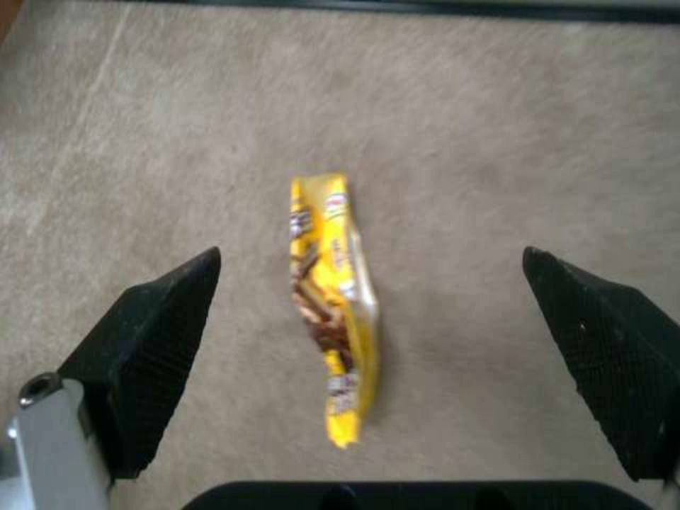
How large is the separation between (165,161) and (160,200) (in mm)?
40

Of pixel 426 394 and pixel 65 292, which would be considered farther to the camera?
pixel 65 292

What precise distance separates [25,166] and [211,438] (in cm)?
38.4

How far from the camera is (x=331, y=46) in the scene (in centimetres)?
42.6

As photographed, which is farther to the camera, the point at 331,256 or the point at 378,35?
the point at 378,35

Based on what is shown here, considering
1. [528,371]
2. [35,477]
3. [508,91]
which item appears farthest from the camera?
[508,91]

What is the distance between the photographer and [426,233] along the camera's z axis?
13.39 inches

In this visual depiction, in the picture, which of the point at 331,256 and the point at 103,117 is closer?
the point at 331,256

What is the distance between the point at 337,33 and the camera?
0.430 meters

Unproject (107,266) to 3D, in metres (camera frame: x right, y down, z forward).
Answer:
(-0.263, 0.011, 0.384)

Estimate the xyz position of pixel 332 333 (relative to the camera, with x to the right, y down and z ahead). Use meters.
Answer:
(-0.008, 0.053, 0.307)

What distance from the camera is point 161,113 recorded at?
0.436 meters

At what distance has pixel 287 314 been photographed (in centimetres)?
33.7

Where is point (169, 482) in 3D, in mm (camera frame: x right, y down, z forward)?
(-154, 154, 307)

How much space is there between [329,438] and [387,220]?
0.165m

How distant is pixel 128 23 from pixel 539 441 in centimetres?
63.5

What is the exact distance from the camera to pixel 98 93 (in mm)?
464

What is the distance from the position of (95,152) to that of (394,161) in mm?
376

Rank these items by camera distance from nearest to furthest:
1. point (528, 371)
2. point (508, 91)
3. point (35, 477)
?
point (35, 477) → point (528, 371) → point (508, 91)

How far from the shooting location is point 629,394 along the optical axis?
77mm

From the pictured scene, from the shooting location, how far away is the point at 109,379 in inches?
2.73

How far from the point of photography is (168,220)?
389 millimetres

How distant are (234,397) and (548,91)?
1.302ft
